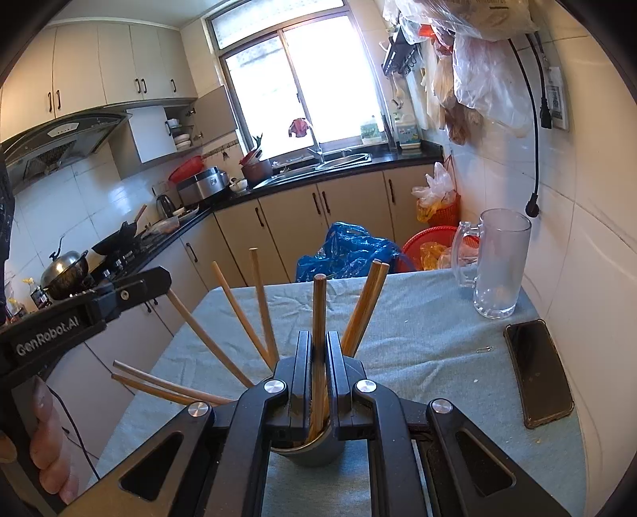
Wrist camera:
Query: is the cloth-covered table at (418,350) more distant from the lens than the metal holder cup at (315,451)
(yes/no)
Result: yes
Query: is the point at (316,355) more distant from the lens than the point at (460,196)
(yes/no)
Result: no
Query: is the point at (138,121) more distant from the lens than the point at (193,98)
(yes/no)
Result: no
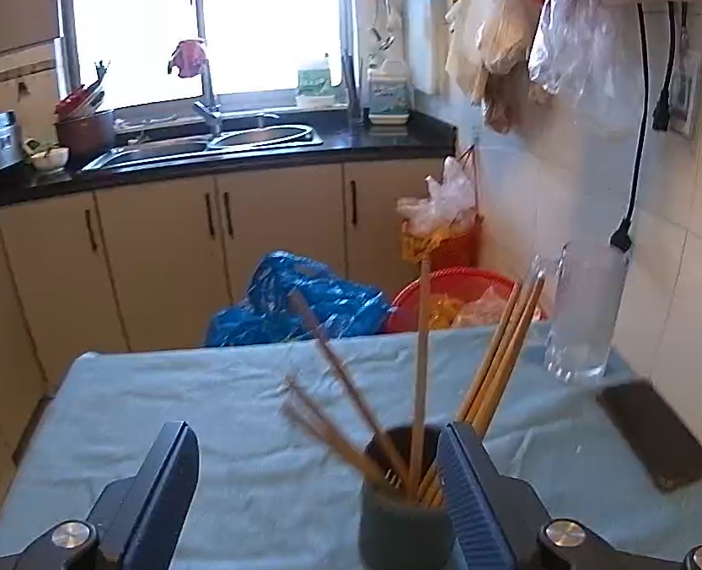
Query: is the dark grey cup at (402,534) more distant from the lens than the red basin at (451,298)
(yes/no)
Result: no
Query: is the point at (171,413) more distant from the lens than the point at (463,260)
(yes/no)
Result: no
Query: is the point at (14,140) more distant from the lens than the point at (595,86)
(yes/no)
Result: yes
